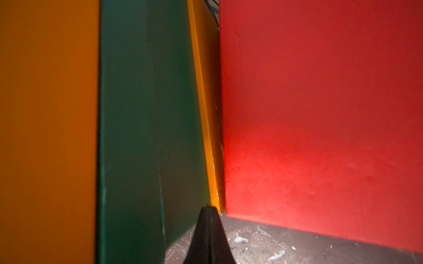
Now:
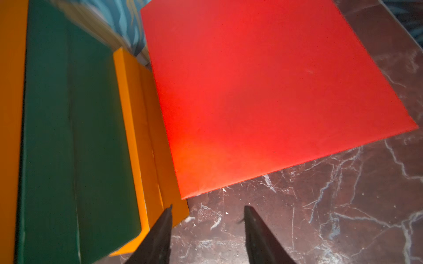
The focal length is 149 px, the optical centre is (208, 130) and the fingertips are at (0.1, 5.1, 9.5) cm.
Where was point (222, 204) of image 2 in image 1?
[288, 235]
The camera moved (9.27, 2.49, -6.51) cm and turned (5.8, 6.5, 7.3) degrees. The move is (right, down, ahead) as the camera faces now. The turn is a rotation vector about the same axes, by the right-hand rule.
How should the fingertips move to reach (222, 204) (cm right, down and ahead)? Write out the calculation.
In image 1: (288, 235)
Lens distortion: small
Corrected for the turn = (288, 235) rotated by (-5.8, -6.5, -7.3) degrees = (286, 241)
Parallax in x = 286 − 222 = 64 px
Pixels from centre = 286 − 208 = 78 px
Depth = (focal length × move right − pixels from centre × move ahead) ÷ parallax = (149 × 9.27 − 78 × (-6.51)) ÷ 64 = (1381.23 − (-507.78)) ÷ 64 = 1889.01 ÷ 64 = 29.5 cm
Right of the camera ≈ 2.9 cm
Down from the camera ≈ 13.7 cm
From the fingertips = (right, down, depth) − fingertips = (2.9, 13.7, 29.5) − (0.1, 5.1, 9.5) = (2.8, 8.6, 20.0) cm
Between the fingers? no
